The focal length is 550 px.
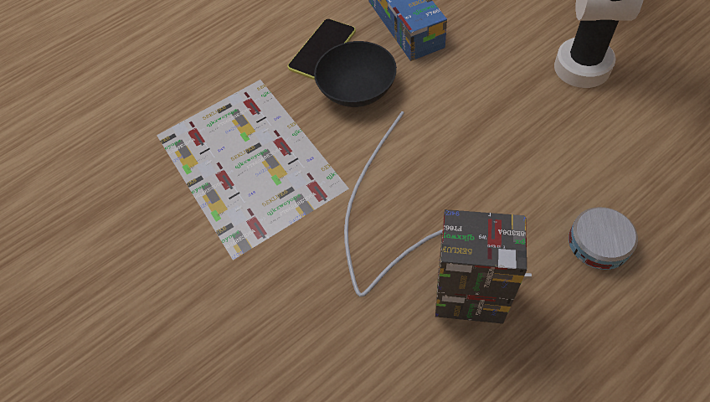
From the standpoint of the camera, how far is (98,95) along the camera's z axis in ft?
3.362

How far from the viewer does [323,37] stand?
1.039 meters

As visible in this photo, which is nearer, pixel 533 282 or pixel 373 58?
pixel 533 282

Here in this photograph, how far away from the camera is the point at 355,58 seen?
98.5 cm

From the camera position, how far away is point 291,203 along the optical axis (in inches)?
34.00

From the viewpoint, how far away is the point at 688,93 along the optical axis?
2.974ft

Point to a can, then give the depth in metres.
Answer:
[603, 238], 0.750 metres

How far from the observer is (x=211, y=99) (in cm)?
99.4

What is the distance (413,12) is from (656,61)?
16.91 inches

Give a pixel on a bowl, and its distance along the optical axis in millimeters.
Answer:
[355, 73], 989 millimeters

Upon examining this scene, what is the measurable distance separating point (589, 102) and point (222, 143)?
0.622 metres

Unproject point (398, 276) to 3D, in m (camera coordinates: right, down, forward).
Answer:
(0.062, 0.108, 0.785)

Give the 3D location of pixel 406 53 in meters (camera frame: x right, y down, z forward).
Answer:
(0.094, -0.270, 1.001)

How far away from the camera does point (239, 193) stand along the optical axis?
0.883 meters

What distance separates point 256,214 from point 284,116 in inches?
7.77

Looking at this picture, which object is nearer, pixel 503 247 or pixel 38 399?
pixel 503 247

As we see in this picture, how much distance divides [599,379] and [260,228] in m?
0.512

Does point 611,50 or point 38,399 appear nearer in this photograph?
point 38,399

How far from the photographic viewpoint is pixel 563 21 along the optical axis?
101.7cm

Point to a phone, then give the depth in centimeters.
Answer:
[319, 45], 102.9 centimeters
